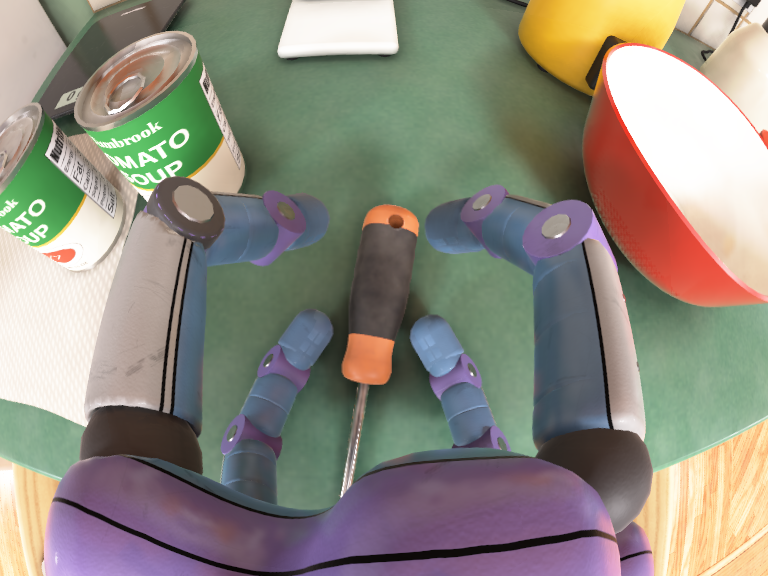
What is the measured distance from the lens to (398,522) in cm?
2.7

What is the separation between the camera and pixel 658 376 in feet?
0.69

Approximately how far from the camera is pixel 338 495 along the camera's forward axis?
0.596ft

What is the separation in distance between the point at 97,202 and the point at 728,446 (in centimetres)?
210.1

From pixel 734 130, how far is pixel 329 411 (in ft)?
1.30

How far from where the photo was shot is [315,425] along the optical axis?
0.636 ft

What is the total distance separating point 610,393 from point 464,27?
15.78 inches

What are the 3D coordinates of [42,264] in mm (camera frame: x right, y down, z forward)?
(-289, -20, 213)

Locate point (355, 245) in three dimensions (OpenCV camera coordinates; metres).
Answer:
(-0.018, -0.027, 0.229)

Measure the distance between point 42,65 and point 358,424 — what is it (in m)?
0.69

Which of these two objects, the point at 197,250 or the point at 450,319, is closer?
the point at 197,250

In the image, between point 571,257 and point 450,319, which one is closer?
point 571,257

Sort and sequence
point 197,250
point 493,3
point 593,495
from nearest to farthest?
1. point 593,495
2. point 197,250
3. point 493,3

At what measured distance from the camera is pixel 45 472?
0.539 feet

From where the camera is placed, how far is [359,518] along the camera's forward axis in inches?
1.12

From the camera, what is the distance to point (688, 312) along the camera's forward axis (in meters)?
0.23

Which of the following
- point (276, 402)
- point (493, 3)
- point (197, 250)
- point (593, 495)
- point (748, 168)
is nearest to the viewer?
point (593, 495)

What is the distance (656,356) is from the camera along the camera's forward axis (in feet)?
0.70

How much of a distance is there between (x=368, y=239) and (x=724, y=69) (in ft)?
1.85

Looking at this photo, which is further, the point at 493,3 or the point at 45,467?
the point at 493,3

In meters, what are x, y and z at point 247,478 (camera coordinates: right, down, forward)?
(-0.053, 0.074, 0.122)

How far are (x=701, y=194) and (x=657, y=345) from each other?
15.8 cm

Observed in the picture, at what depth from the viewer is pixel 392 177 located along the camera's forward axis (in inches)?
9.70
